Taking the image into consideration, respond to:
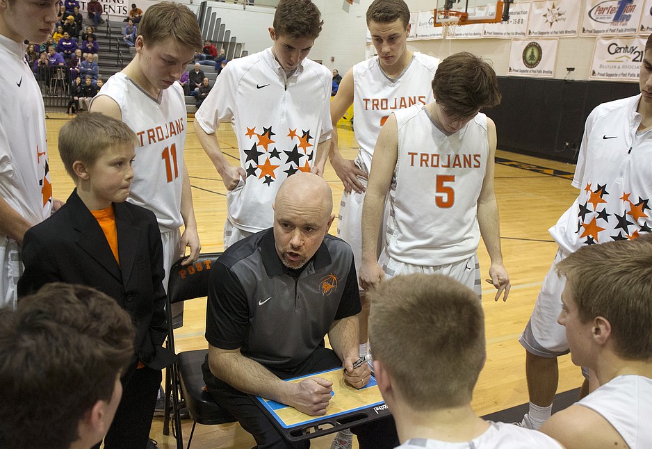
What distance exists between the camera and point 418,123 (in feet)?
9.21

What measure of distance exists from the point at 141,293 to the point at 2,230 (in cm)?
55

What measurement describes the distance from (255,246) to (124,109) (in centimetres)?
90

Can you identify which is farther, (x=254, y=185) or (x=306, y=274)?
(x=254, y=185)

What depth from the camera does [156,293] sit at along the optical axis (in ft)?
7.84

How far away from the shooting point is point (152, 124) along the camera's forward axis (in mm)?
2703

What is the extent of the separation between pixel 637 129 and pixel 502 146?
41.5 feet

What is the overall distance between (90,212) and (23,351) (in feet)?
3.85

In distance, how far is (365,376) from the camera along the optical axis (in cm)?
217

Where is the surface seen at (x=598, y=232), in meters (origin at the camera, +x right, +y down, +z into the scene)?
(1.36, 0.04, 2.89)

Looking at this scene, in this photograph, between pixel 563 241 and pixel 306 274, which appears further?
pixel 563 241

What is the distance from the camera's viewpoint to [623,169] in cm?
282

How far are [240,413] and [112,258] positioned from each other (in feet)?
2.59

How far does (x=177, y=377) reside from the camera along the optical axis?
2.71 metres

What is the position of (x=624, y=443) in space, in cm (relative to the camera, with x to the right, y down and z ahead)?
(74, 54, 144)

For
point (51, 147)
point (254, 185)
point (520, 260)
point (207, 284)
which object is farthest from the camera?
point (51, 147)

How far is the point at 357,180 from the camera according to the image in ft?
11.6

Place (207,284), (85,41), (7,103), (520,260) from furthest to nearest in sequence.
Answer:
(85,41)
(520,260)
(207,284)
(7,103)

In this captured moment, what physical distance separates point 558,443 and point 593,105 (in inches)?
495

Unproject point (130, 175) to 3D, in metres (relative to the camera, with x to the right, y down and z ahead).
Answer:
(-0.76, -0.19, 2.22)

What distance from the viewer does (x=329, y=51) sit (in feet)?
71.5

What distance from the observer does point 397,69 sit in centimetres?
348
